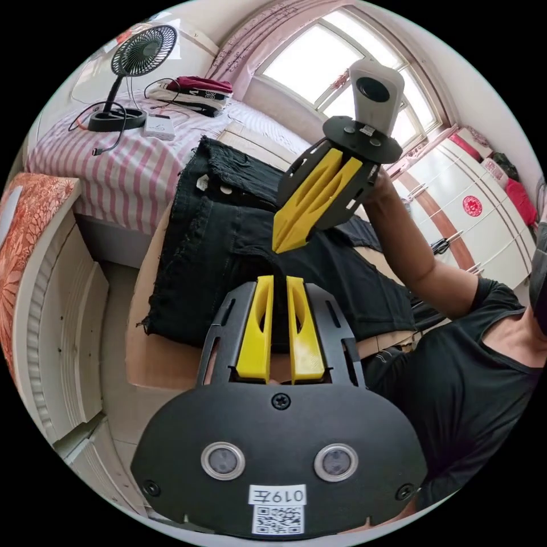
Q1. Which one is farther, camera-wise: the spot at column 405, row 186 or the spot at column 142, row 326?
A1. the spot at column 405, row 186

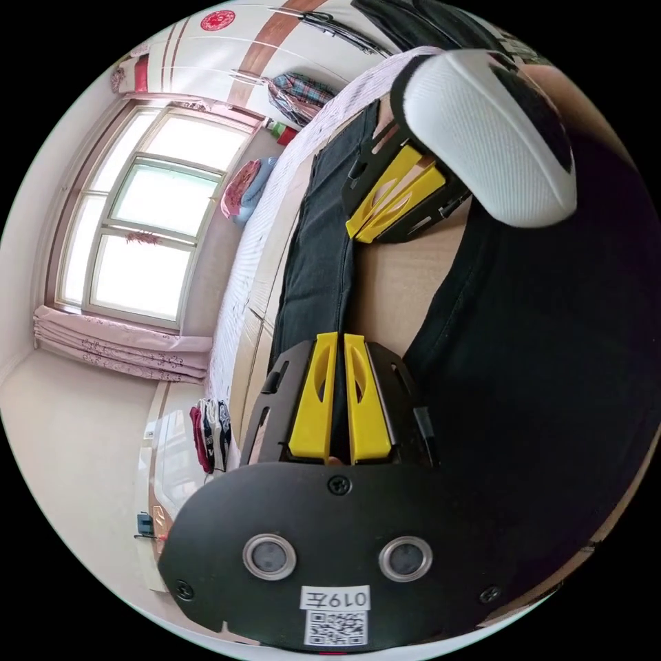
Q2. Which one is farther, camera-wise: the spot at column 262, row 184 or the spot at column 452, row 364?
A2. the spot at column 262, row 184

